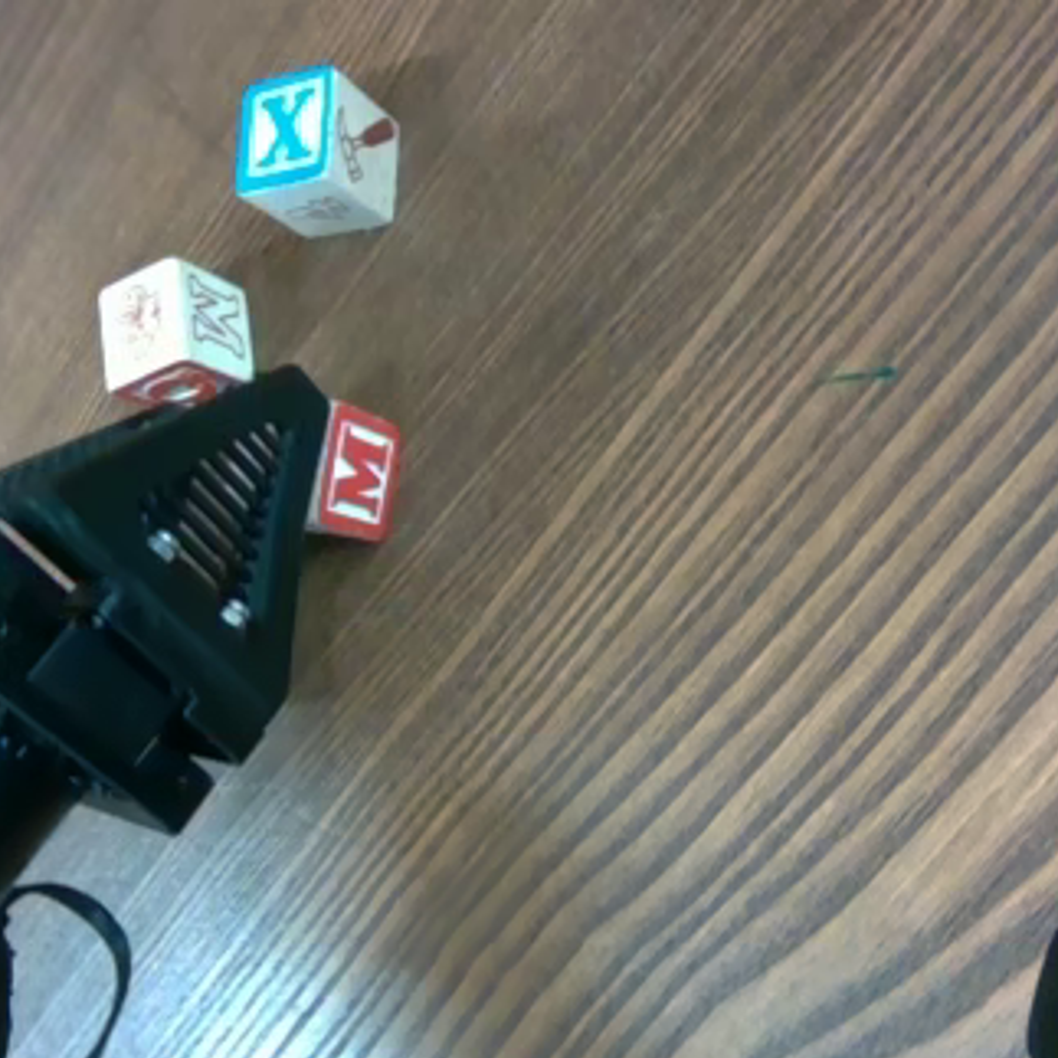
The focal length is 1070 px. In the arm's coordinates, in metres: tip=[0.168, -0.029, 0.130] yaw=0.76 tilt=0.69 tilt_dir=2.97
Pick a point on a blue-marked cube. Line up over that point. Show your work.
Blue-marked cube: at (316, 168)
Spot straight below the gripper: (822, 824)
Offset right in the picture: about -0.113 m
Offset up in the picture: about 0.154 m
Picture right, in the arm's axes = (cos(yaw), sin(yaw)) = (cos(0.76), sin(0.76)) = (0.725, 0.689)
Picture up, in the arm's axes = (-sin(yaw), cos(yaw)) = (-0.689, 0.725)
Move = offset right * picture right + offset up * picture up = -0.113 * (0.725, 0.689) + 0.154 * (-0.689, 0.725) = (-0.188, 0.034) m
Goal = tip + move = (0.168, -0.029) + (-0.188, 0.034) = (-0.020, 0.005) m
Length of the move = sqrt((-0.188)^2 + 0.034^2) = 0.191 m
Lined up to begin with (within 0.02 m)? 0.191 >= 0.02, so no
